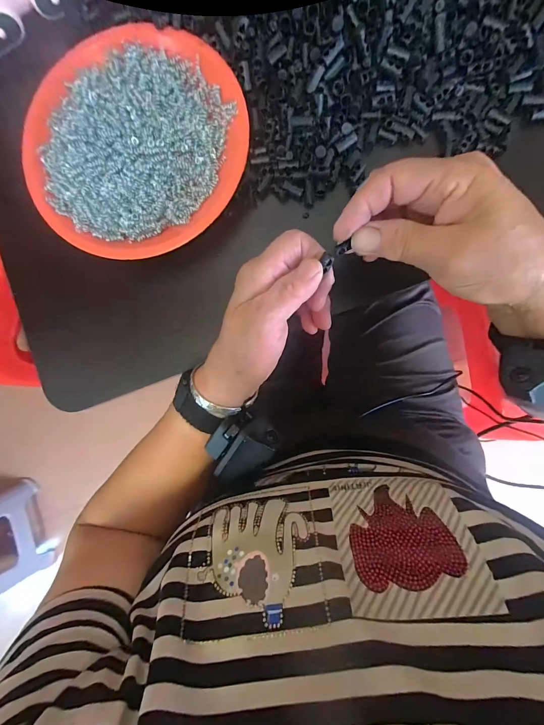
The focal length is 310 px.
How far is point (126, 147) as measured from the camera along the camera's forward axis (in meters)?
0.268

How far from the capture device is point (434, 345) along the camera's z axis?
0.417 meters

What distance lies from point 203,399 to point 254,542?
0.332 ft

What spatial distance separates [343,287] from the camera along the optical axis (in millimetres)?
389

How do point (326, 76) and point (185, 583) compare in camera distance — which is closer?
point (185, 583)

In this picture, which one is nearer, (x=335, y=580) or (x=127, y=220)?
(x=335, y=580)

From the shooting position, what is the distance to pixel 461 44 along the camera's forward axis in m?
0.242

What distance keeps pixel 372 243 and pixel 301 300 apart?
0.179ft

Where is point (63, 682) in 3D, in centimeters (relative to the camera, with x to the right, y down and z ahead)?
(-10.2, 15.7, 15.4)

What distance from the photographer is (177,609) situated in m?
0.166

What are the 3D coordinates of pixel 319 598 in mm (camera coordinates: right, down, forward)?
(25, 124, 165)

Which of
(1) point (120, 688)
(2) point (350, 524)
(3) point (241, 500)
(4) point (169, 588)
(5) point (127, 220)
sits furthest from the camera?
(5) point (127, 220)

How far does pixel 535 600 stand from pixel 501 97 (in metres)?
0.346

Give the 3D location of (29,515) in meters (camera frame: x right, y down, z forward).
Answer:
(-0.811, 0.511, 1.052)

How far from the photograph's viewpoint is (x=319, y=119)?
0.842 feet

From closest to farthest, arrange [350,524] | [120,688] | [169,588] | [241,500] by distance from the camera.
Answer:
[120,688] < [169,588] < [350,524] < [241,500]

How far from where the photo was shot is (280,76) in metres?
0.260

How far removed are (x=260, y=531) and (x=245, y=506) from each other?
0.93 inches

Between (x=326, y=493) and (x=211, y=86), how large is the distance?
33.8 cm

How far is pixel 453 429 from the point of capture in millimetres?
382

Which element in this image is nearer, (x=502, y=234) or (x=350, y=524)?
(x=502, y=234)

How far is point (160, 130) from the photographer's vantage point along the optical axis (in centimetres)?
27.1

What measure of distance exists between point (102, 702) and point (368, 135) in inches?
15.61
